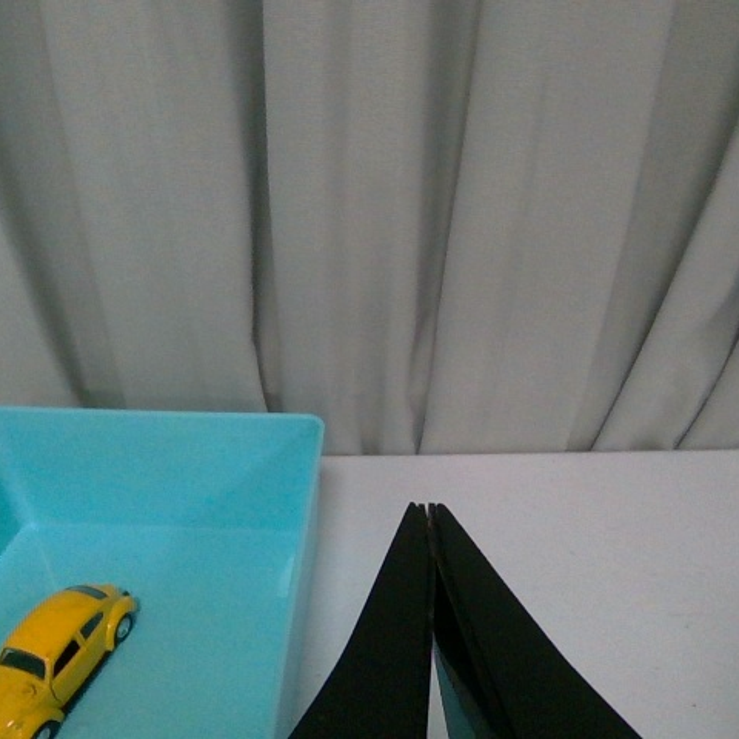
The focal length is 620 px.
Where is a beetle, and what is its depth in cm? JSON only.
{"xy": [46, 681], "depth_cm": 31.4}
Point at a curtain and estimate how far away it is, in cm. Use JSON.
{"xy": [361, 216], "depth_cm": 40.6}
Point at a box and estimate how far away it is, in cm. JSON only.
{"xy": [307, 510], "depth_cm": 32.7}
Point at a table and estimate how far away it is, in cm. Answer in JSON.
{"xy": [668, 571], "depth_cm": 43.5}
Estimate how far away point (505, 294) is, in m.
0.436
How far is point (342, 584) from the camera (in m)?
0.420
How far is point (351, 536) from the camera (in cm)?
45.8
